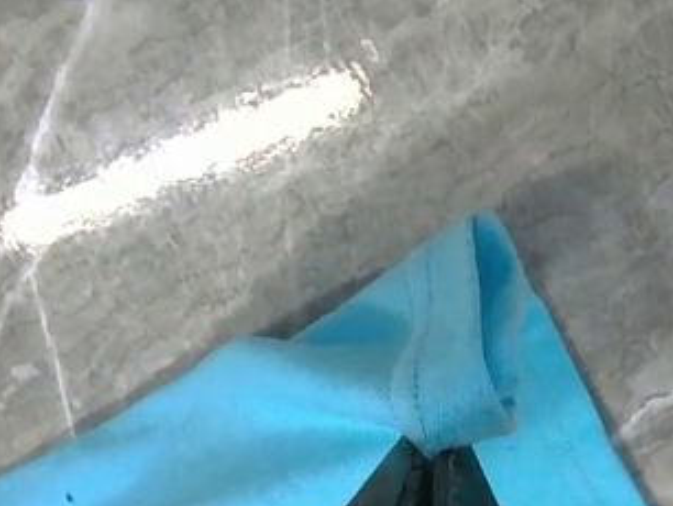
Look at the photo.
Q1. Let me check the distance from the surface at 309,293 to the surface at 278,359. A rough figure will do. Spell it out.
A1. two centimetres

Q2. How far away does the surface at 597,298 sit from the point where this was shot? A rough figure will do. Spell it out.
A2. twenty-two centimetres

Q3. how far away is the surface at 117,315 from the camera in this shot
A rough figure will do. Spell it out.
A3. twenty-seven centimetres

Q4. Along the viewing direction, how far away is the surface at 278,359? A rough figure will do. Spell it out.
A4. twenty-four centimetres

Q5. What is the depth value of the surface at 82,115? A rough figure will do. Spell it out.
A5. twenty-five centimetres

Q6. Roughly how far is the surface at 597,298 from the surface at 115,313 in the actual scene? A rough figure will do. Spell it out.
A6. fourteen centimetres

